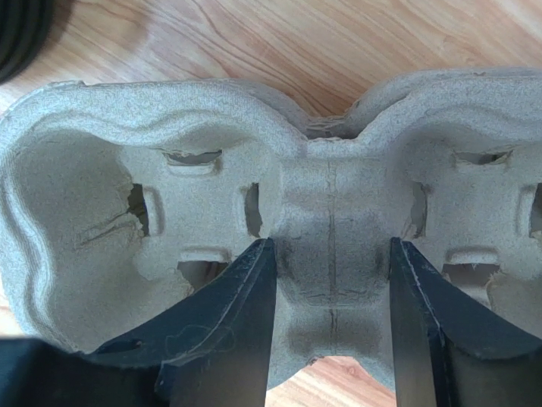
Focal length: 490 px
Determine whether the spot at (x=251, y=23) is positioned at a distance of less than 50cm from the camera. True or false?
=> true
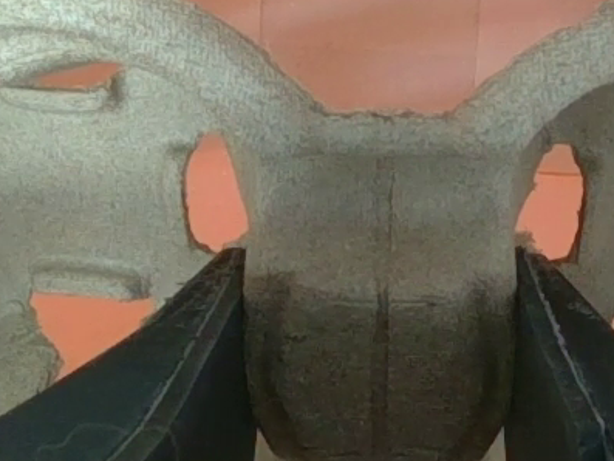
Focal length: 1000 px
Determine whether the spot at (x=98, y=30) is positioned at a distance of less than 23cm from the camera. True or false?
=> true
